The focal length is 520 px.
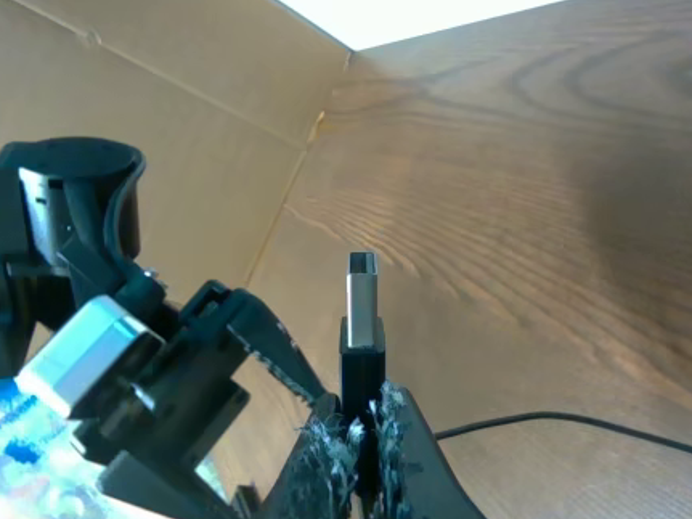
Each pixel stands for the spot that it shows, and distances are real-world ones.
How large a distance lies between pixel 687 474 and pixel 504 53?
19.44 inches

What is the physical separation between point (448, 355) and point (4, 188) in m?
0.410

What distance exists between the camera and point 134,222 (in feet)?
0.938

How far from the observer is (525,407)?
43.7 centimetres

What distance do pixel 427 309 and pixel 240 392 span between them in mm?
331

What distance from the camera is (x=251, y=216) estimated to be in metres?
1.051

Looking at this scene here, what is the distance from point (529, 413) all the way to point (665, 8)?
37.8 centimetres

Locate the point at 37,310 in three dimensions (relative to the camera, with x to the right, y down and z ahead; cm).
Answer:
(-17.7, 3.0, 30.0)

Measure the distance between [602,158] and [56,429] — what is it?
3.417 feet

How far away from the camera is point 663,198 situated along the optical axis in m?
0.399

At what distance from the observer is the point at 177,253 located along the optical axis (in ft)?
3.310

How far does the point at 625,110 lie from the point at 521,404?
0.275m

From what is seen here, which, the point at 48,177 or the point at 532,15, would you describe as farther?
the point at 532,15

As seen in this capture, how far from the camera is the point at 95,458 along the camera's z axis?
0.782 ft

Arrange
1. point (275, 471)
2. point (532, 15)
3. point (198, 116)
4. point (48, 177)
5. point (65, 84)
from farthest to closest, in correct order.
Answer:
point (198, 116), point (65, 84), point (275, 471), point (532, 15), point (48, 177)

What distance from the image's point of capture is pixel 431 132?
0.706 m

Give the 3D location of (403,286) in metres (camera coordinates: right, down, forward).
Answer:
(0.071, 0.033, 0.634)

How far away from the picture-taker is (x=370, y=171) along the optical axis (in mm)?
807

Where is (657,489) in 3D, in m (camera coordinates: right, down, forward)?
(0.203, 0.150, 0.334)

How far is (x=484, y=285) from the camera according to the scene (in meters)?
0.525

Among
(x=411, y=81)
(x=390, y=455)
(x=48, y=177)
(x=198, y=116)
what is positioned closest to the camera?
(x=390, y=455)

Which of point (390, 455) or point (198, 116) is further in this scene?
point (198, 116)

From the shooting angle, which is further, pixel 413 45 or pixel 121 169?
pixel 413 45
